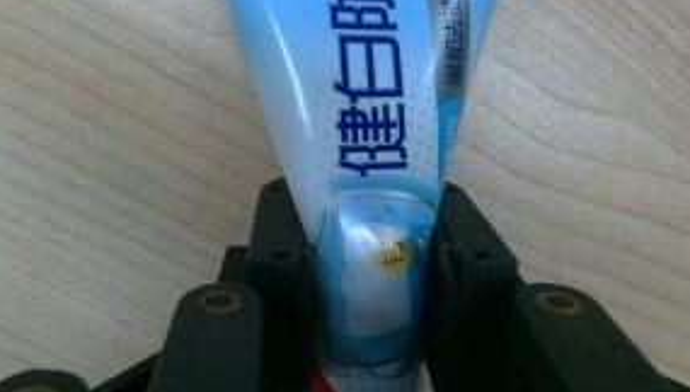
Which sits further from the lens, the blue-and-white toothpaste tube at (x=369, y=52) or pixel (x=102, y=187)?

pixel (x=102, y=187)

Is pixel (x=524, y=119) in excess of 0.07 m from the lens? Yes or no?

Yes

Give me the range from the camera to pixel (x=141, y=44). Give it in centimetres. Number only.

10.9

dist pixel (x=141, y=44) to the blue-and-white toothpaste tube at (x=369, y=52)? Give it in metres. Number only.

0.059

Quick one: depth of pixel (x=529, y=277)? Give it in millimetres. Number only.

129

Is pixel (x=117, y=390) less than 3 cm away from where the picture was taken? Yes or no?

No

